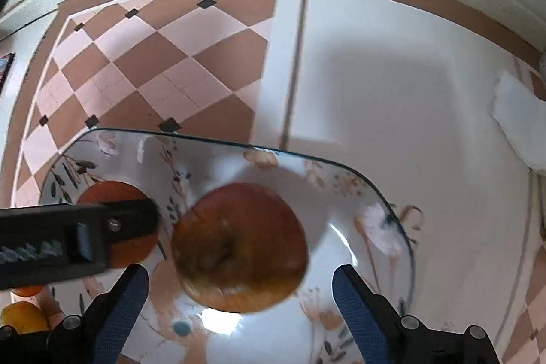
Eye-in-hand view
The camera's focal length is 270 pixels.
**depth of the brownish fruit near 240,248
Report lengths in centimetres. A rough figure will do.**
About 11 cm

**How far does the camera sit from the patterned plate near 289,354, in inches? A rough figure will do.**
About 6 in

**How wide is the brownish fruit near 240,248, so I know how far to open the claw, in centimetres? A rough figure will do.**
About 6 cm

